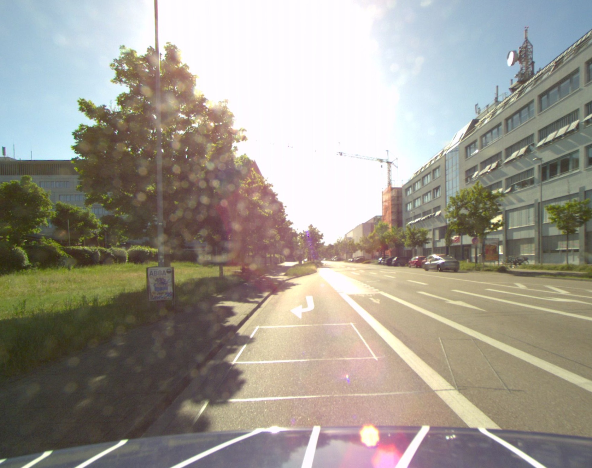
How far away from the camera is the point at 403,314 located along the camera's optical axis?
856 cm

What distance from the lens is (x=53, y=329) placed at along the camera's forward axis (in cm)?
593

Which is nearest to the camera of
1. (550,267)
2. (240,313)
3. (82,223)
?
(240,313)

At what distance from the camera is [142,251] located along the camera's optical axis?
42.2 meters

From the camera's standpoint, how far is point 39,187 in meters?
29.0

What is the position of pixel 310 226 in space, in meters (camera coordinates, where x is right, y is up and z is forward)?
(3.08, 1.23, 63.37)

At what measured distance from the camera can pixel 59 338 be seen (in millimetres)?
5258

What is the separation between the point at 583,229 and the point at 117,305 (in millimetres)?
34283

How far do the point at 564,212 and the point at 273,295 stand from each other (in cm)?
2429

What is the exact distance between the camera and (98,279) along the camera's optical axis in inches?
862

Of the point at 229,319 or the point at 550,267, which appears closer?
the point at 229,319

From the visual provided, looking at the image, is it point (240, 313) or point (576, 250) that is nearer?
point (240, 313)

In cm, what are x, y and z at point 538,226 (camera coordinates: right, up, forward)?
(2492, 77, 3146)

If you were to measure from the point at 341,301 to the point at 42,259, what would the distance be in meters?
27.8

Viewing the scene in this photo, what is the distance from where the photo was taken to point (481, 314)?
824 cm

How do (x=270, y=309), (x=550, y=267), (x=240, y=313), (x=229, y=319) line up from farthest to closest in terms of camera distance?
1. (x=550, y=267)
2. (x=270, y=309)
3. (x=240, y=313)
4. (x=229, y=319)

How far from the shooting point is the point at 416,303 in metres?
10.4

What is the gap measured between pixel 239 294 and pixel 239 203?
415 centimetres

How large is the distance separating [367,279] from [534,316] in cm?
1423

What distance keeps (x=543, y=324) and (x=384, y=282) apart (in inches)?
468

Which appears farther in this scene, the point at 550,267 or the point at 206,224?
the point at 550,267

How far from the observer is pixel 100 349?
561cm

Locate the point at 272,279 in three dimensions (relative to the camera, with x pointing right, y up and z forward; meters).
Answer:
(-1.63, -3.41, 23.92)
